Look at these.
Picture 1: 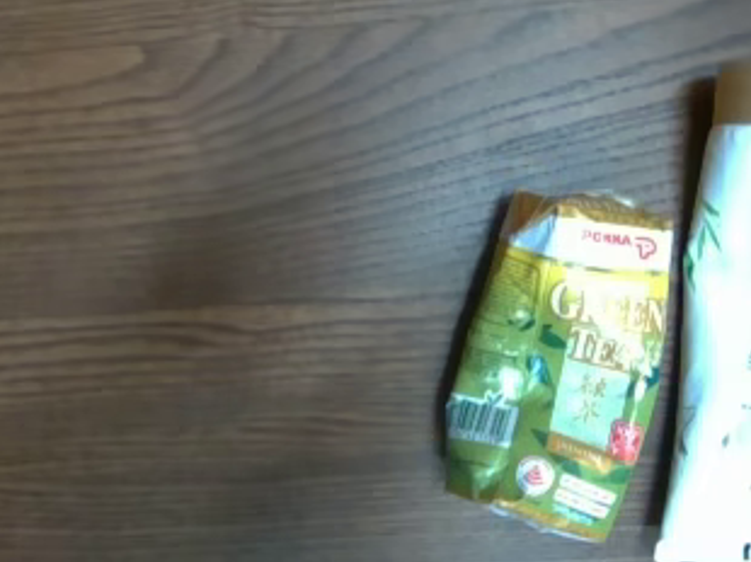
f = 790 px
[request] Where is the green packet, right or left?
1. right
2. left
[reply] 1
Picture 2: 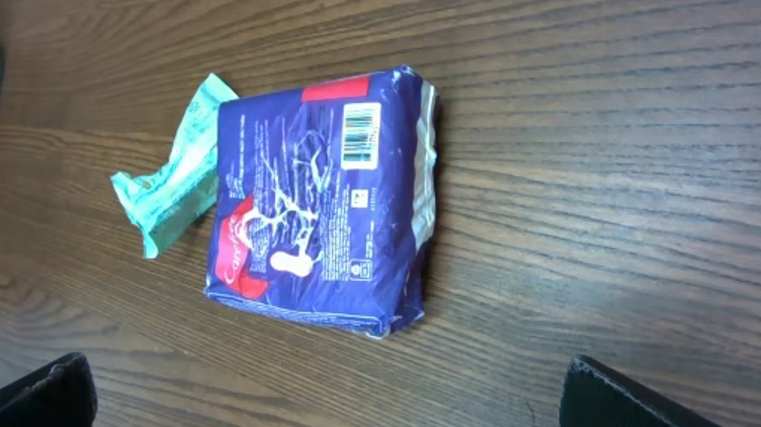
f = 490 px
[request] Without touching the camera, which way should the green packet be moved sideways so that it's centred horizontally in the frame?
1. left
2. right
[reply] 2
